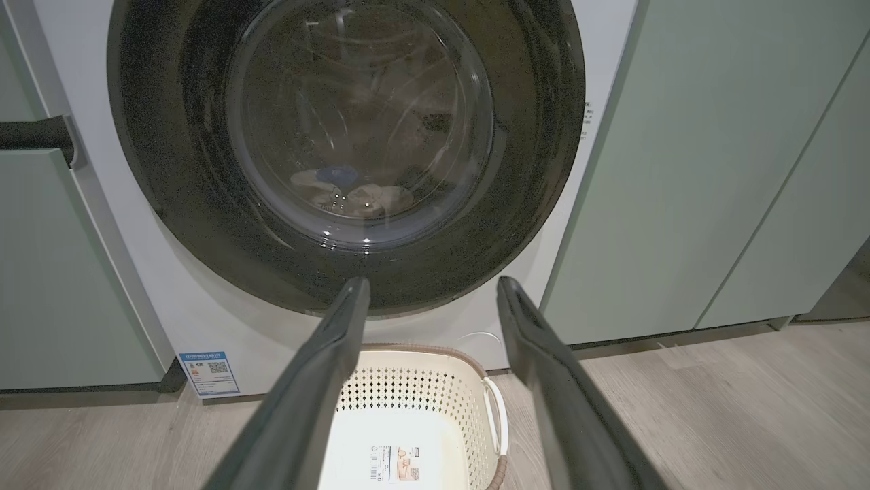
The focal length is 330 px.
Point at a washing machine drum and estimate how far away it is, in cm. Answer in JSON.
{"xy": [349, 131], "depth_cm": 41.5}
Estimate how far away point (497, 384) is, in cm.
68.4
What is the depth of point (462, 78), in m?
0.380
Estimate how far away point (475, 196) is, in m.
0.424
